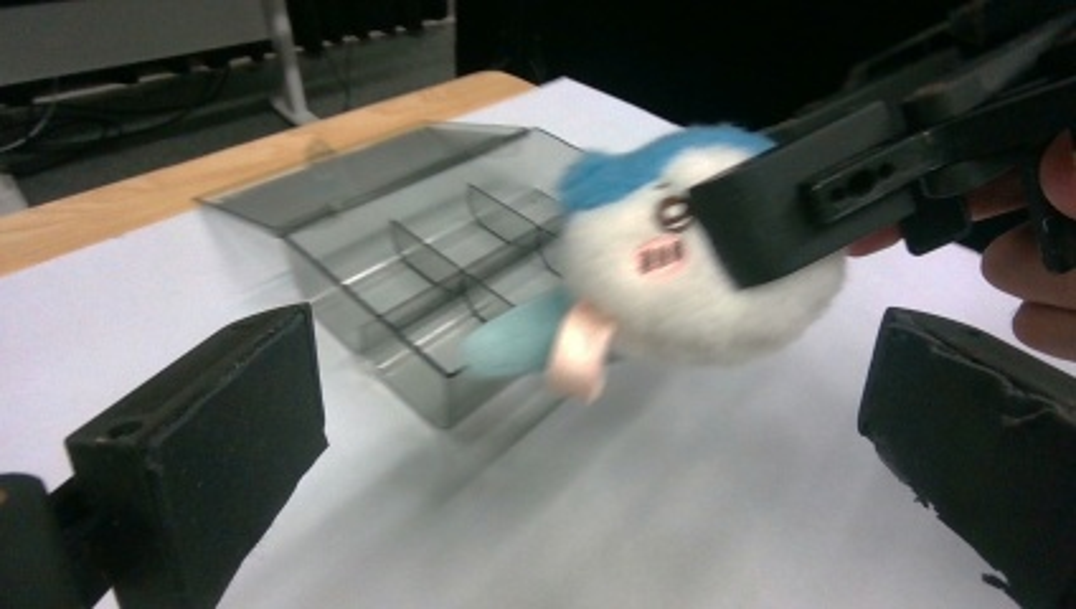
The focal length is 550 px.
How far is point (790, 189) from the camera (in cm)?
10.5
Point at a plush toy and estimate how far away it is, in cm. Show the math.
Position in the image: (648, 300)
Edges: (614, 157), (666, 361)
Size in the image = √((666 − 614)² + (361 − 157)²) = 211 px
Actual size ≈ 4.7 cm
Distance from the camera = focal length × actual size ÷ size in the image = 550 × 4.7 ÷ 211 = 12.3 cm
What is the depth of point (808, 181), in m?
0.104
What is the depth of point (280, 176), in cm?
37.1
